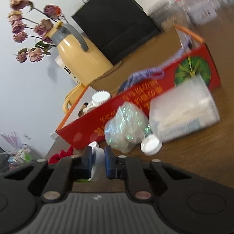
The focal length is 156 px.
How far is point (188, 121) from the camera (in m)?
0.152
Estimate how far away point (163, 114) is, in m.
0.173
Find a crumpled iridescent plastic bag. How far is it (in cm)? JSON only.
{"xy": [124, 129], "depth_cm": 19.7}
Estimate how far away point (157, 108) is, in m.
0.187
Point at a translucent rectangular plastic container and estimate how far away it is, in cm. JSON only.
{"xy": [184, 111], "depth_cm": 15.4}
